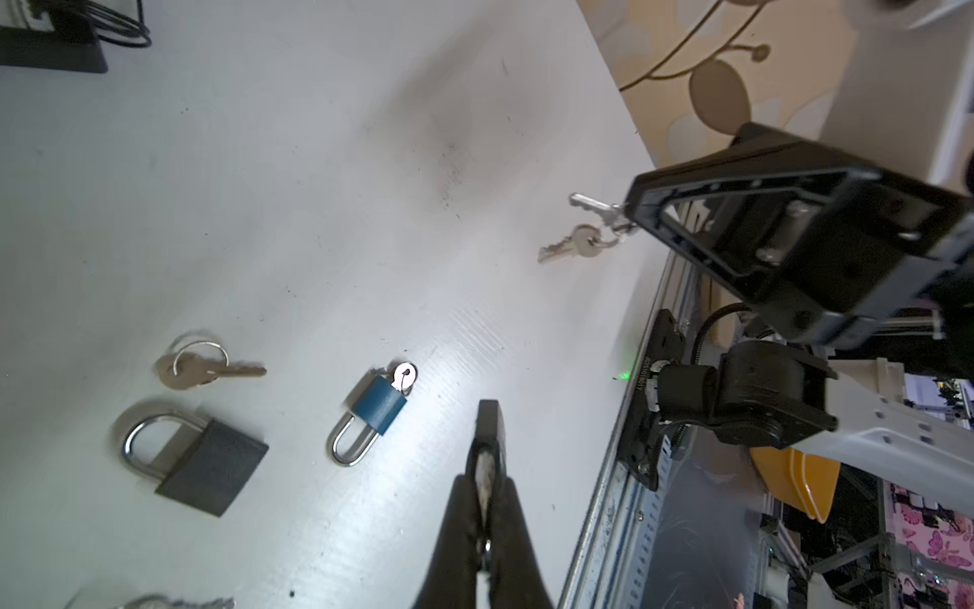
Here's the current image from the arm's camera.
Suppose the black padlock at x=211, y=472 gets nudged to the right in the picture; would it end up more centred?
yes
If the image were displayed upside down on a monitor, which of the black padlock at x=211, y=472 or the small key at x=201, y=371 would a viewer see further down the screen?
the small key
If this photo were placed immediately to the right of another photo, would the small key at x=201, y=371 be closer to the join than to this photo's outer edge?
yes
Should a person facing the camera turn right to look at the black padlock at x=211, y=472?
yes
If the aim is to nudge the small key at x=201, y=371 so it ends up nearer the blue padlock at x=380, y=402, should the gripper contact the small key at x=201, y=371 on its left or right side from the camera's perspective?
left
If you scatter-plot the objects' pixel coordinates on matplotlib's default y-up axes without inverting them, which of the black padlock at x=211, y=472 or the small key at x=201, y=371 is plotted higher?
the black padlock
